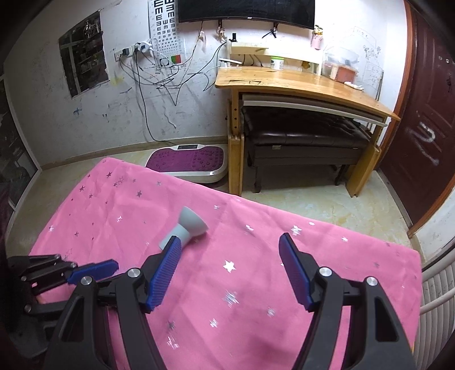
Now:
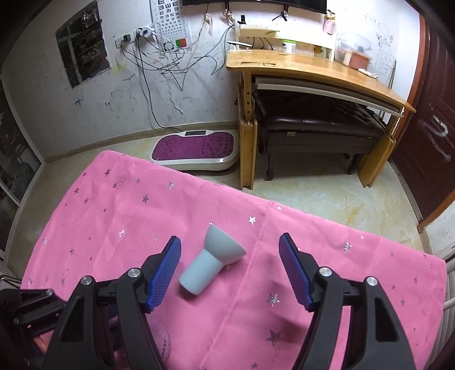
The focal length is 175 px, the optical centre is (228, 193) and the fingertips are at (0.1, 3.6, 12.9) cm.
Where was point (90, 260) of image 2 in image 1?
[92, 239]
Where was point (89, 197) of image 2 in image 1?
[92, 193]
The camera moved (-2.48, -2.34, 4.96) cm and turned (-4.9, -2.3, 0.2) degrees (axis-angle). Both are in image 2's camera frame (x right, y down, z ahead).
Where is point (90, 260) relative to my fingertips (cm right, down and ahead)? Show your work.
Same point in image 1: (92, 239)
Lens distortion: too large to triangulate
Depth by eye ≈ 12.6 cm
Right of the camera ≈ -14.0 cm
Down from the camera ≈ 6.7 cm
Offset = (right, down, depth) − fingertips = (-14.0, 6.7, 12.6) − (0.1, 3.6, 12.9) = (-14.1, 3.1, -0.3) cm
Would closing now pinch that exact spot? no
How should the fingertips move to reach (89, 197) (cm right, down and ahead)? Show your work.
Same point in image 1: (92, 193)
Lens distortion: too large to triangulate
Depth by eye ≈ 17.5 cm
Right of the camera ≈ -18.2 cm
Down from the camera ≈ 0.4 cm
Offset = (right, down, depth) − fingertips = (-18.2, 0.4, 17.5) − (0.1, 3.6, 12.9) = (-18.3, -3.2, 4.6) cm
Would closing now pinch that exact spot? no
